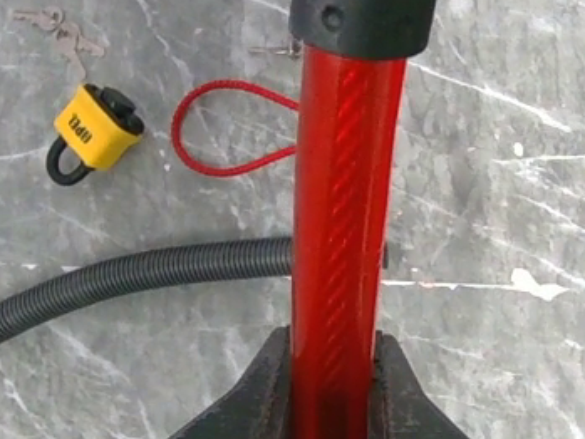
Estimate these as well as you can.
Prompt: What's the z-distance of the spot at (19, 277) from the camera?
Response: Approximately 513 millimeters

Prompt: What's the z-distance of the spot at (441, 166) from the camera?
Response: Approximately 444 millimeters

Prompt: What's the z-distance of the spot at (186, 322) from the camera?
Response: Approximately 476 millimeters

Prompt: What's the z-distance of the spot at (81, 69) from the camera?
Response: Approximately 521 millimeters

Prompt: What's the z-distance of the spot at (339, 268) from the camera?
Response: Approximately 97 millimeters

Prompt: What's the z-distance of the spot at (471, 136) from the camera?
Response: Approximately 442 millimeters

